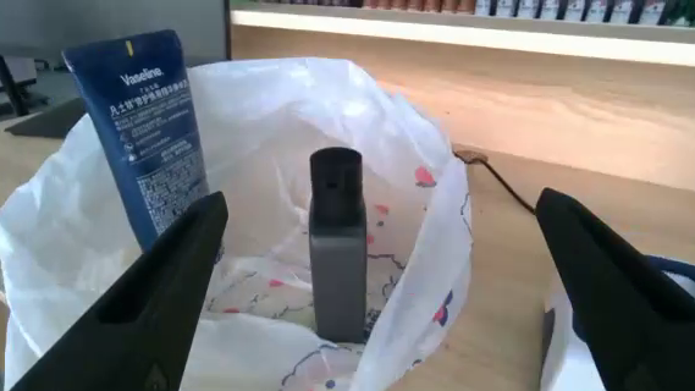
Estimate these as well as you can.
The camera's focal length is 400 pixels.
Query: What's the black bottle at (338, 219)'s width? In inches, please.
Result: 1.4 in
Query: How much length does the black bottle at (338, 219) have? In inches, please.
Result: 5.5 in
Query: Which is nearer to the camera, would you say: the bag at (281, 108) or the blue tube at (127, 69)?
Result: The blue tube
